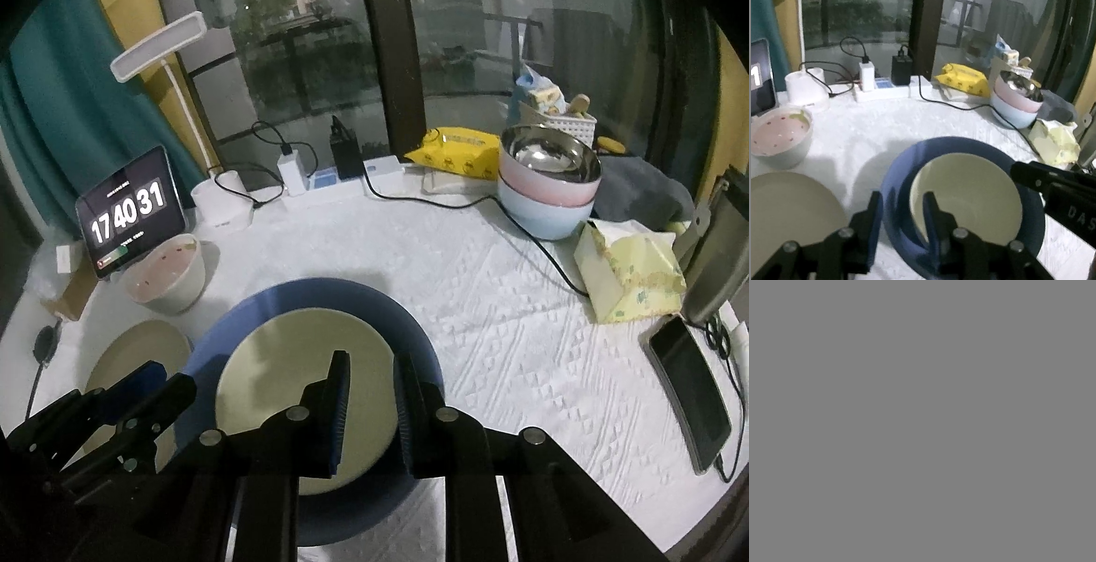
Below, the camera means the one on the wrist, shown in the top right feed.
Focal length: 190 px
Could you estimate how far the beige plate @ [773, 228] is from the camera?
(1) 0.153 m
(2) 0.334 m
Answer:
(1)
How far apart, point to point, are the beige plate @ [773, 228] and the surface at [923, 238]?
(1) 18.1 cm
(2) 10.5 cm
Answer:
(1)
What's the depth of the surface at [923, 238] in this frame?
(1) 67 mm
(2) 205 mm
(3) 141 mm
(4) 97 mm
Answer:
(3)
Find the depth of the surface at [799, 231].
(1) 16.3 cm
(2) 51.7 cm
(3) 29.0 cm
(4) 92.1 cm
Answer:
(1)
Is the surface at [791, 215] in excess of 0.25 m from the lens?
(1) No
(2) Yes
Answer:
(1)
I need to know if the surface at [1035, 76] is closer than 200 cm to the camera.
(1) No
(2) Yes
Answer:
(2)
